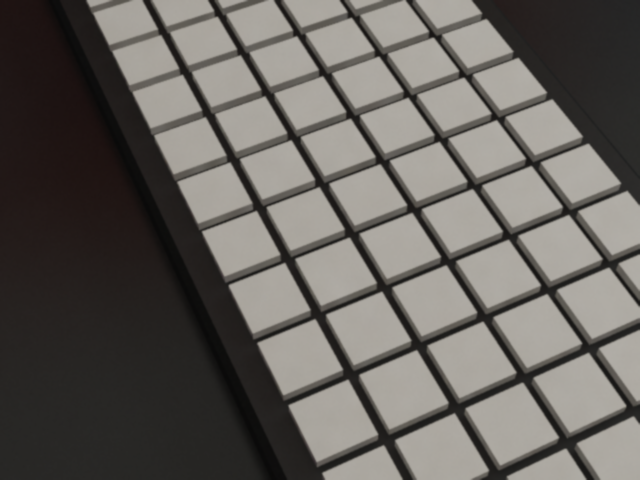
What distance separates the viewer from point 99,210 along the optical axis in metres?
0.302

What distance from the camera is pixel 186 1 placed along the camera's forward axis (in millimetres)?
328

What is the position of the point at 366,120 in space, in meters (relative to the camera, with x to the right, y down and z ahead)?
(0.014, -0.035, 0.298)

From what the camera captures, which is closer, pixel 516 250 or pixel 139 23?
pixel 516 250

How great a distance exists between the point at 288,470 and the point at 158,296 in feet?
0.229

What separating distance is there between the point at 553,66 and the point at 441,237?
0.093 metres

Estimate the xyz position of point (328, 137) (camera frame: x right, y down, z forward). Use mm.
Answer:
(2, -30, 295)

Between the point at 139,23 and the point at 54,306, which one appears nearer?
the point at 54,306

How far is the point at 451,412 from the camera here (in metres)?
0.248

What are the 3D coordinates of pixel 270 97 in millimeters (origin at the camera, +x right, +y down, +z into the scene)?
(-15, -43, 308)

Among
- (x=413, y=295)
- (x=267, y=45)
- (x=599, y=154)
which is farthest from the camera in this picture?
(x=267, y=45)

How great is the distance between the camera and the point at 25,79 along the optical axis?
1.092 ft

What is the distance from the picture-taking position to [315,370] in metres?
0.251

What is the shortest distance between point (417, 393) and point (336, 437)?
0.075 ft

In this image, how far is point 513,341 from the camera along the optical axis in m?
0.255

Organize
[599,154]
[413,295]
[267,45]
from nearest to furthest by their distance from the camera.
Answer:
[413,295] < [599,154] < [267,45]

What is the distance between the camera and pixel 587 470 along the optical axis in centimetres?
23.9

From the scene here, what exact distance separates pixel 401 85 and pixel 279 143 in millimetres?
43

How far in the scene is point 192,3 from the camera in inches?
12.91

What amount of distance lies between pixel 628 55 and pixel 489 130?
0.237ft

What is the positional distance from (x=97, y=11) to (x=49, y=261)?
0.291 feet

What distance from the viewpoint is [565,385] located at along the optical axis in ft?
0.815

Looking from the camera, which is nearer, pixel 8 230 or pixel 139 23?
pixel 8 230
